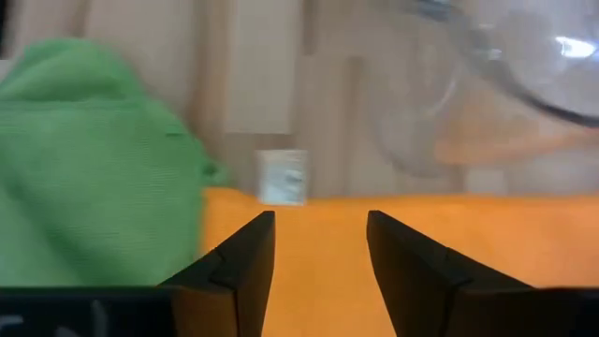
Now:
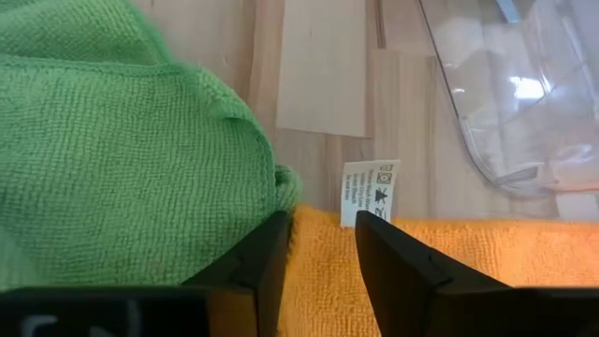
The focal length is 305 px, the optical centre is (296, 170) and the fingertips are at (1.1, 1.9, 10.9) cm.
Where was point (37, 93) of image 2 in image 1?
[48, 128]
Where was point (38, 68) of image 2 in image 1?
[47, 111]
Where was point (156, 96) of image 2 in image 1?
[128, 122]
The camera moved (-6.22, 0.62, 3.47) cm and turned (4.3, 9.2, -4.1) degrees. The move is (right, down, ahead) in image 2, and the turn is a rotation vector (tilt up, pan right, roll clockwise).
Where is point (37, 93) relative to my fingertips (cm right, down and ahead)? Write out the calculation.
Same point in image 1: (48, 128)
Lens distortion: small
Without the rotation = (48, 128) rotated by (-4.3, -9.2, 4.1) degrees = (-39, 124)
Parallax in x = -39 - 37 = -76 px
Pixels from centre = -39 - 296 = -335 px
Depth = (focal length * move right - pixels from centre * move ahead) / parallax = (305 * (-6.22) - (-335) * 3.47) / (-76) = (-1897.1 - (-1162.45)) / (-76) = -734.65 / (-76) = 9.7 cm
Right of the camera = (x - centre x) * depth / focal length = (37 - 296) * 9.7 / 305 = -8.2 cm
Down from the camera = (y - centre y) * depth / focal length = (93 - 170) * 9.7 / 305 = -2.4 cm
From the fingertips = (right, down, depth) - fingertips = (-8.2, -2.4, 9.7) - (1.1, 1.9, 10.9) = (-9.3, -4.3, -1.2) cm
If I closed now, would that point be between the fingertips? no
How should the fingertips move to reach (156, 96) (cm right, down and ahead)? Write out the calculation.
Same point in image 1: (128, 122)
Lens distortion: small
Without the rotation = (128, 122) rotated by (-4.3, -9.2, 4.1) degrees = (63, 126)
Parallax in x = 63 - 156 = -93 px
Pixels from centre = 63 - 296 = -233 px
Depth = (focal length * move right - pixels from centre * move ahead) / parallax = (305 * (-6.22) - (-233) * 3.47) / (-93) = (-1897.1 - (-808.51)) / (-93) = -1088.59 / (-93) = 11.7 cm
Right of the camera = (x - centre x) * depth / focal length = (156 - 296) * 11.7 / 305 = -5.4 cm
Down from the camera = (y - centre y) * depth / focal length = (96 - 170) * 11.7 / 305 = -2.8 cm
From the fingertips = (right, down, depth) - fingertips = (-5.4, -2.8, 11.7) - (1.1, 1.9, 10.9) = (-6.5, -4.7, 0.8) cm
If I closed now, would that point be between the fingertips? no
